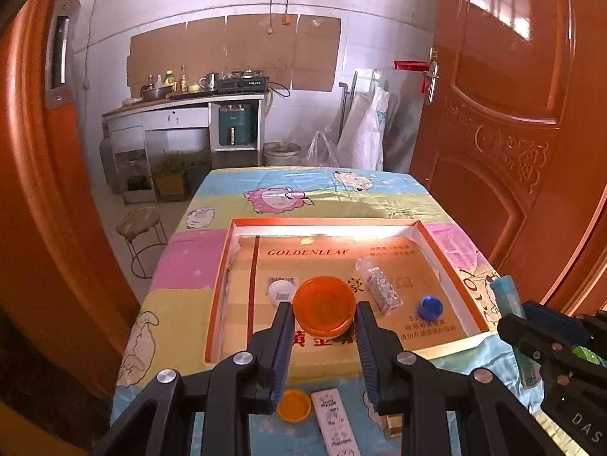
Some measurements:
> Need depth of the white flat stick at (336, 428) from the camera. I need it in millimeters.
175 millimeters.
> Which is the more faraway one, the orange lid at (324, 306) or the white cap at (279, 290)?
The white cap, by depth.
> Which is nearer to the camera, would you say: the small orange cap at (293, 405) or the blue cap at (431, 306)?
The small orange cap is closer.
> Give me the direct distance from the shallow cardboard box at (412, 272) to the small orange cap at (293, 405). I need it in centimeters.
approx 23.8 centimeters
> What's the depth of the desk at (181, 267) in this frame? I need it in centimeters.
Depth: 31.0 centimeters.
